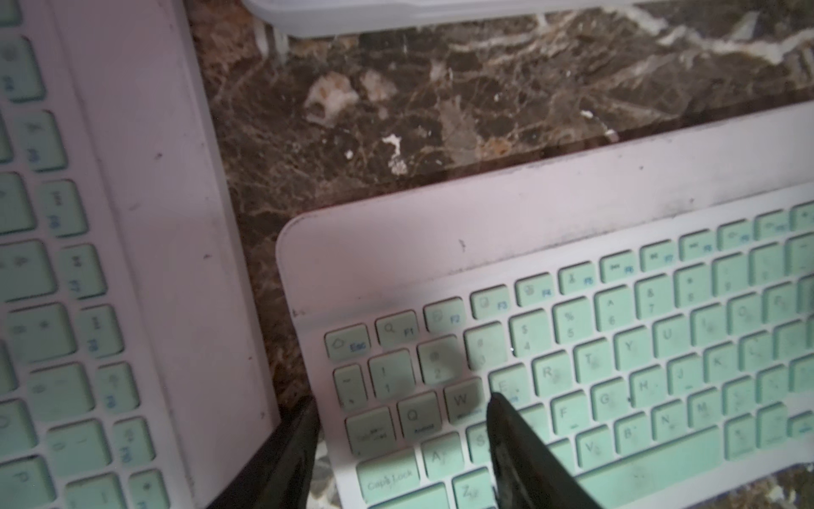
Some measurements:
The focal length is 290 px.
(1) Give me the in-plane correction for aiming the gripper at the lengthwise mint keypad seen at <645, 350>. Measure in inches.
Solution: right by 3.7, then up by 0.2
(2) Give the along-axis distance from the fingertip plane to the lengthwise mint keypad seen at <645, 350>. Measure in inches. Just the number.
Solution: 0.7
